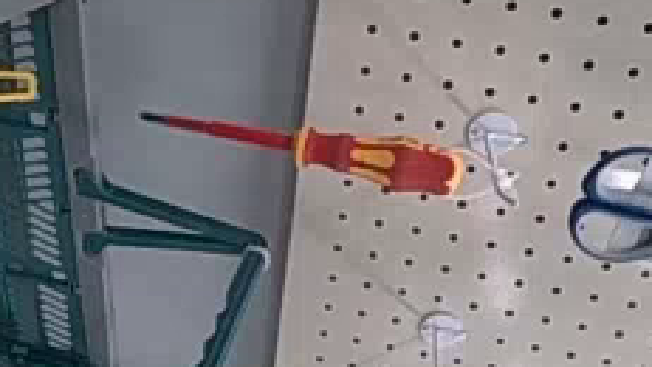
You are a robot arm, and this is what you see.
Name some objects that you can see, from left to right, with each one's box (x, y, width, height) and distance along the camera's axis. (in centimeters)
- red yellow screwdriver: [141, 113, 325, 82]; 36.4 cm
- white pegboard hook: [466, 110, 62, 99]; 42.8 cm

